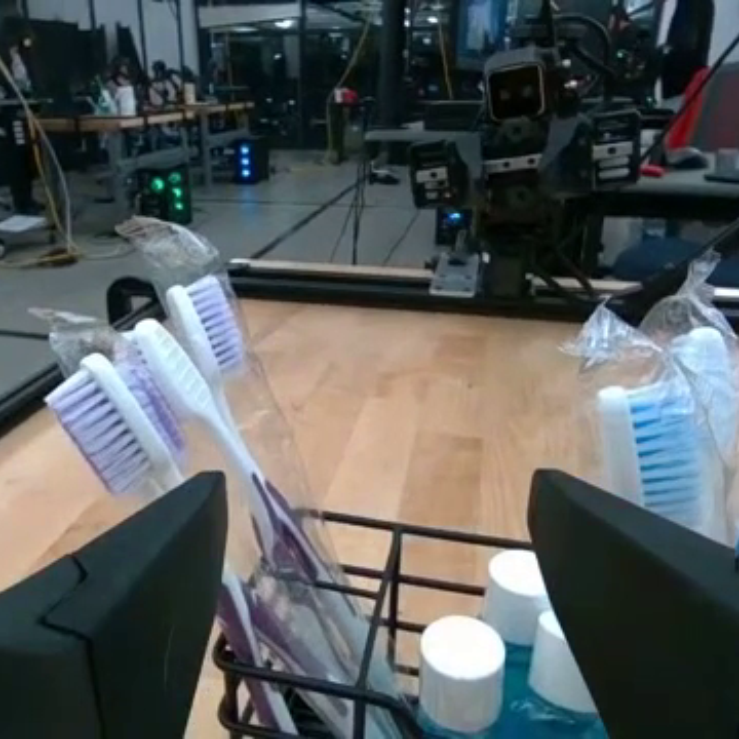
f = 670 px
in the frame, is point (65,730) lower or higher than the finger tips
Lower
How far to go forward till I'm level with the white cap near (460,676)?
~3.7 centimeters
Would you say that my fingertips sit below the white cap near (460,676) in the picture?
No
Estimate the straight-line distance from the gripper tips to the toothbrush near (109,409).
~6.7 centimeters
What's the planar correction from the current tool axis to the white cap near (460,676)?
Right by 2.8 centimeters; down by 7.6 centimeters
